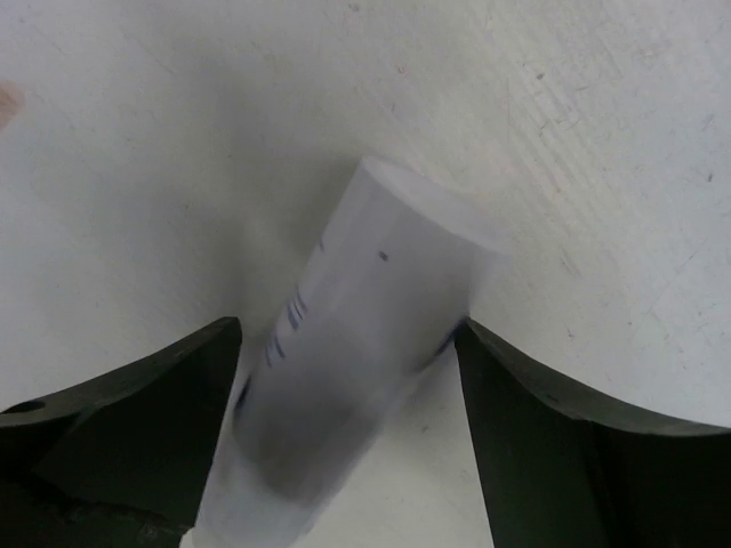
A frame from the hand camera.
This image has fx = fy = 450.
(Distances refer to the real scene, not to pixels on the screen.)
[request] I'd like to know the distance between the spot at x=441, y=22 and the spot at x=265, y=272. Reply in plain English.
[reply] Looks like 0.087 m.
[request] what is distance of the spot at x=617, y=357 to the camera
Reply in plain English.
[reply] 0.150 m from the camera.
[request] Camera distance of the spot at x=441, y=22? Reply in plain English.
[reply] Somewhere near 0.113 m.
